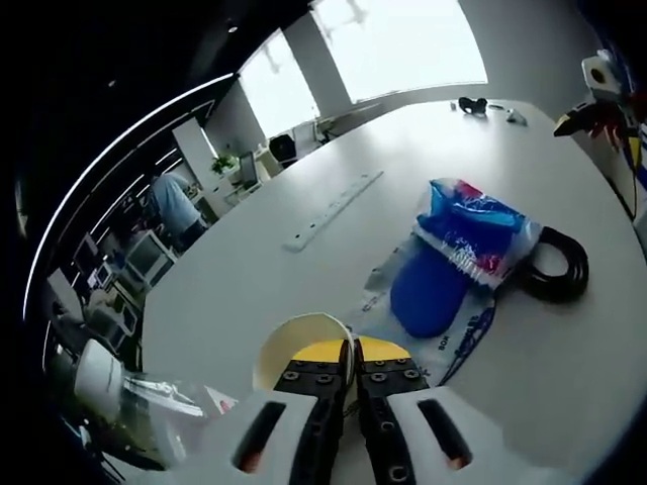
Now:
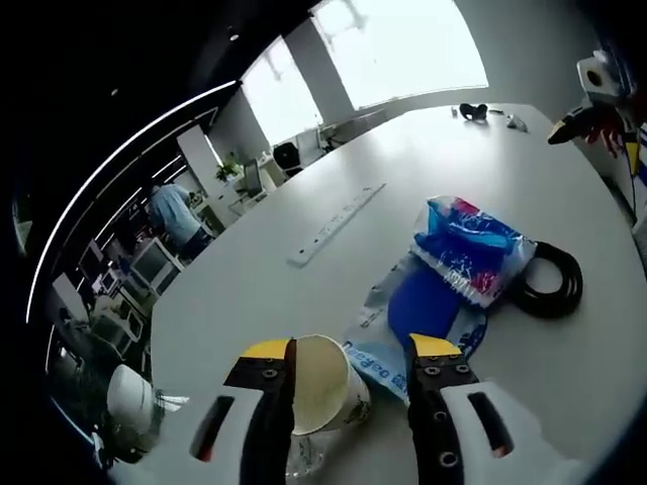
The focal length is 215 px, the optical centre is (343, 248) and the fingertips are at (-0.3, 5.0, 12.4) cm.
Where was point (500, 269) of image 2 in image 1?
[508, 249]
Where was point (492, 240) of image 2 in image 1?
[500, 219]
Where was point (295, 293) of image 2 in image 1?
[291, 278]
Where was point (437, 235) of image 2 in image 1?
[440, 216]
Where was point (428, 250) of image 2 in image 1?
[431, 231]
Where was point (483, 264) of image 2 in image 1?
[489, 246]
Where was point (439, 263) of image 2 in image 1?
[443, 244]
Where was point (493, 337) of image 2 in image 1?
[502, 321]
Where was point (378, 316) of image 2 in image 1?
[380, 300]
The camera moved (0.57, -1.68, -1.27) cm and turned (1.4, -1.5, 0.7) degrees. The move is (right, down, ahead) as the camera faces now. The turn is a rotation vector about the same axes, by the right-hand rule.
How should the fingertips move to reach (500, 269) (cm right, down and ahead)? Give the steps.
In image 1: (508, 249)
Lens distortion: too large to triangulate
Depth: about 15.6 cm
Right of the camera: about 14.3 cm
Down from the camera: about 1.8 cm
From the fingertips = (right, down, depth) - fingertips = (14.3, 1.8, 15.6) - (-0.3, 5.0, 12.4) = (14.6, -3.2, 3.2) cm
Between the fingers? no
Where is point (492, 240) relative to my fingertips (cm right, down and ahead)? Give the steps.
In image 1: (500, 219)
Lens distortion: too large to triangulate
Depth: about 16.8 cm
Right of the camera: about 14.1 cm
Down from the camera: about -0.7 cm
From the fingertips = (right, down, depth) - fingertips = (14.1, -0.7, 16.8) - (-0.3, 5.0, 12.4) = (14.4, -5.7, 4.4) cm
Between the fingers? no
